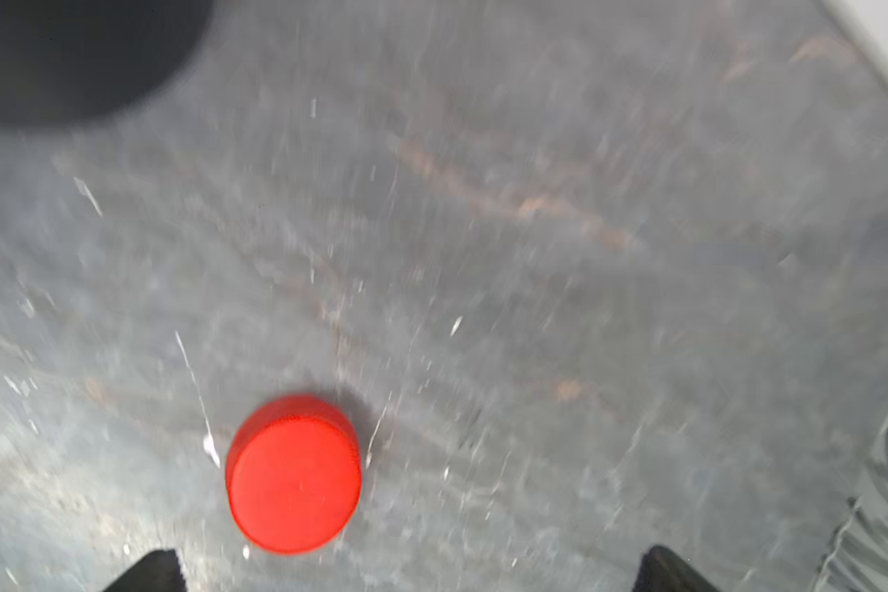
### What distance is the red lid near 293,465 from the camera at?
234 mm, roughly.

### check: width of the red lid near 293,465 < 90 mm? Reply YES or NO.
YES

